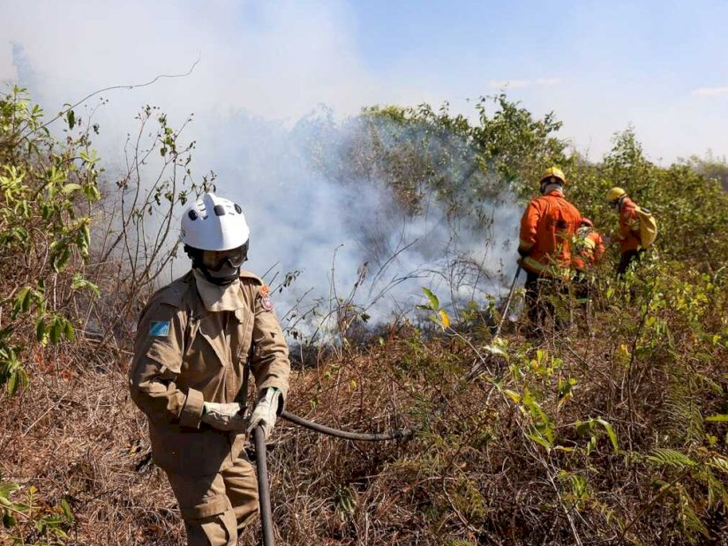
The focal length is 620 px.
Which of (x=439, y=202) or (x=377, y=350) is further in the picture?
(x=439, y=202)

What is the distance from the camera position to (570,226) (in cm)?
548

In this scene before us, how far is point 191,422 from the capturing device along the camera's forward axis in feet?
8.01

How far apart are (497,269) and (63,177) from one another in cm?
597

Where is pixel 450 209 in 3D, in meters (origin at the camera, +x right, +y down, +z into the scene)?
(1.17, -0.86, 8.42)

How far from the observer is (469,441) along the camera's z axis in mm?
2913

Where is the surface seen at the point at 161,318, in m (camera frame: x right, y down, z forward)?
(-0.79, 0.18, 2.46)

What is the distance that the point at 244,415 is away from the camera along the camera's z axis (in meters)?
2.67

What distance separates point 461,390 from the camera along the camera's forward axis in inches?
126

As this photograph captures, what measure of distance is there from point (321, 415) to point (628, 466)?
5.65ft

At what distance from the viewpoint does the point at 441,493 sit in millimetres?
2869

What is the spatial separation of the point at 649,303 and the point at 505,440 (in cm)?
113

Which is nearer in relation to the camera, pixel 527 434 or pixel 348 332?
pixel 527 434

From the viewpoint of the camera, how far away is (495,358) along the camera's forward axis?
377cm

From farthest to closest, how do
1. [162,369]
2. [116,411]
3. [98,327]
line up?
[98,327] > [116,411] > [162,369]

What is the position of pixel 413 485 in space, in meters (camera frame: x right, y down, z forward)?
(0.24, 1.02, 3.00)

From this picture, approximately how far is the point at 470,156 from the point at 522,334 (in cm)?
487

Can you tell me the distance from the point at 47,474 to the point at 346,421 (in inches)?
64.4

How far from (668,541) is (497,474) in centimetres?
74

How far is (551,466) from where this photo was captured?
107 inches

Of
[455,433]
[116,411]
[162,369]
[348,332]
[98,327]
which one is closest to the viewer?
[162,369]

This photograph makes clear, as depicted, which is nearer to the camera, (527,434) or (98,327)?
(527,434)

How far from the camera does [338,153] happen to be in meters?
9.04
